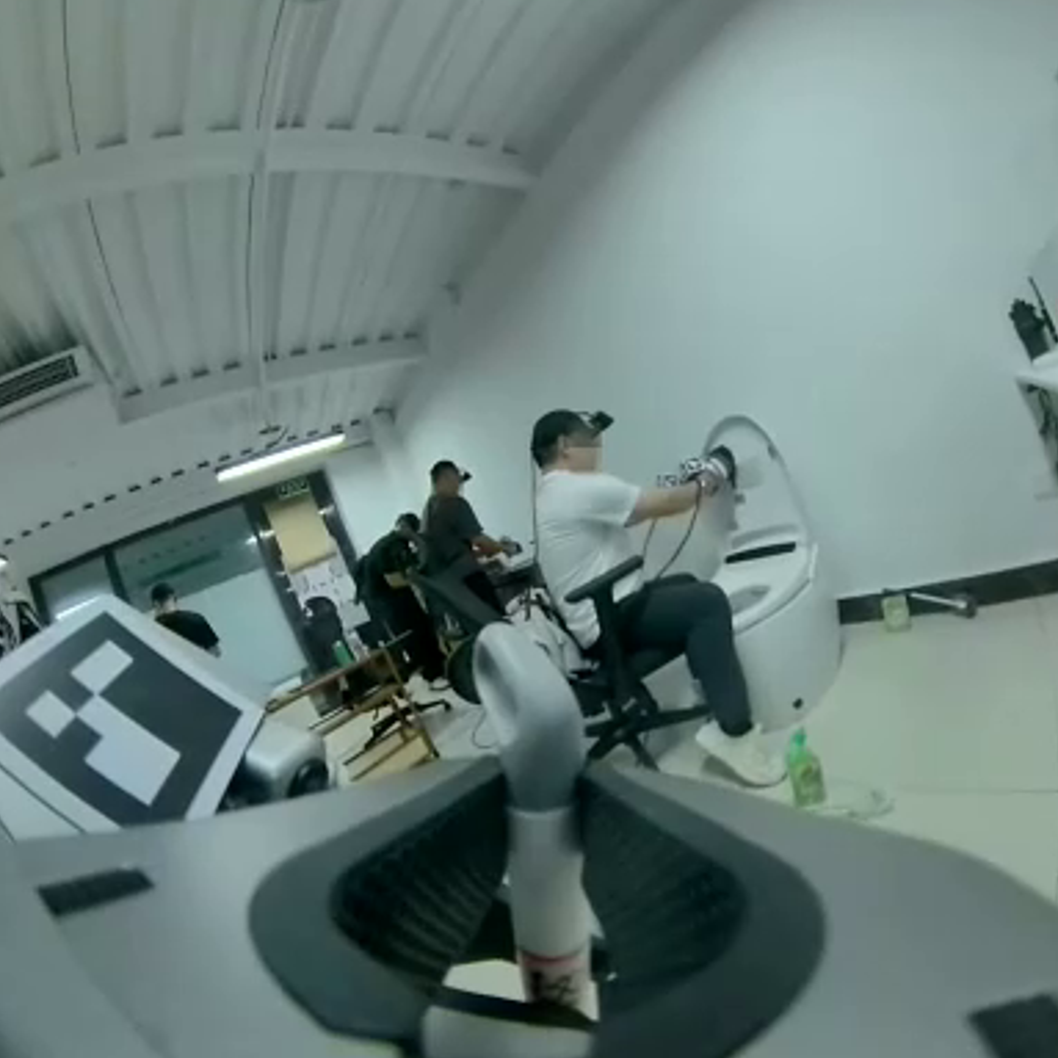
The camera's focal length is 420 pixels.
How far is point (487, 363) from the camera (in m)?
2.820
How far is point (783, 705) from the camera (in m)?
1.187
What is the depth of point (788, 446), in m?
1.533
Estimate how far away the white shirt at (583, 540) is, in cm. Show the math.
Actual size ≈ 49.1 cm
Opposite edges: (574, 635), (590, 473)
Size in pixels = √((590 - 574)² + (635 - 473)²) = 163 px
Distance = focal length · actual size / size in pixels = 420 · 49.1 / 163 = 126.5 cm
